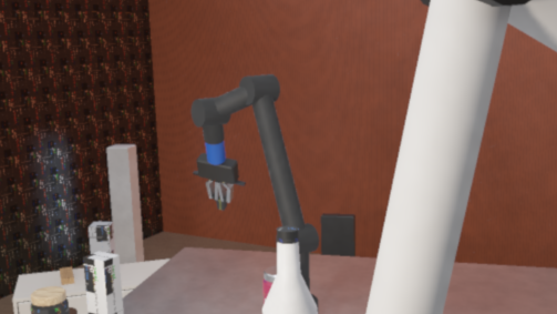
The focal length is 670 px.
**How far does point <195, 300> lie from the point of view of this shot?
A. 83 cm
B. 146 cm
C. 47 cm
D. 27 cm**
B

**Is it point <475, 151> or point <333, 269> that's closer to the camera?
A. point <333, 269>
B. point <475, 151>**
B

**Given point <503, 24> and point <99, 305>, return the one farther from the camera.
A. point <99, 305>
B. point <503, 24>**
A

